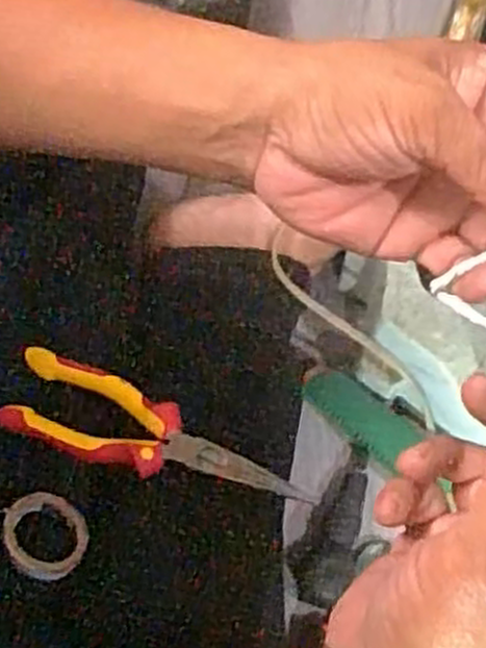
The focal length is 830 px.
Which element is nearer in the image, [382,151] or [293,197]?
[382,151]

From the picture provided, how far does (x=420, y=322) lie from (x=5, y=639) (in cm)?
31.8

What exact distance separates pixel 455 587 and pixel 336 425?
1.039 ft

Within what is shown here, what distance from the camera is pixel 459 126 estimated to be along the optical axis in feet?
1.02

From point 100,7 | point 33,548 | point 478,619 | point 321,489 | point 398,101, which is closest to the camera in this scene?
point 478,619

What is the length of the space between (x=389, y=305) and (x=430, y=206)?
0.20 metres

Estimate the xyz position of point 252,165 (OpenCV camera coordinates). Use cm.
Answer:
(0.3, -6.3, 35.4)

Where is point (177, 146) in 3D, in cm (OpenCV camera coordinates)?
(-2.8, -7.2, 36.0)

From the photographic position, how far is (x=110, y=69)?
34.9 centimetres

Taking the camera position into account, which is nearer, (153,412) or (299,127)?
(299,127)

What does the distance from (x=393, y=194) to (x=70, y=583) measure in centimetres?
28.1

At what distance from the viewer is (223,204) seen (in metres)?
0.59

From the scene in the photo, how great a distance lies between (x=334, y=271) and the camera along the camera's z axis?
642 mm

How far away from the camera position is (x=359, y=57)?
0.33 m

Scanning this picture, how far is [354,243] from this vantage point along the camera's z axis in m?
0.36

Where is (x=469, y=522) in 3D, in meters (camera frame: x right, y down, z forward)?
(0.077, 0.068, 0.283)

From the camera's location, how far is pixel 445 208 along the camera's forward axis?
348mm

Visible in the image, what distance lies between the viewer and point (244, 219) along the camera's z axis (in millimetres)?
587

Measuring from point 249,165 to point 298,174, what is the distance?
2.2 centimetres

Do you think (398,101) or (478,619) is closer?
(478,619)

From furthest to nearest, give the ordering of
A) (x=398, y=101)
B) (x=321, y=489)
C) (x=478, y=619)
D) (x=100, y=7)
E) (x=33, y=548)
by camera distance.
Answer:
(x=321, y=489) > (x=33, y=548) > (x=100, y=7) > (x=398, y=101) > (x=478, y=619)

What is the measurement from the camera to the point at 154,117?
35.4 cm

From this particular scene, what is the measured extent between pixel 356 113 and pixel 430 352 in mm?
249
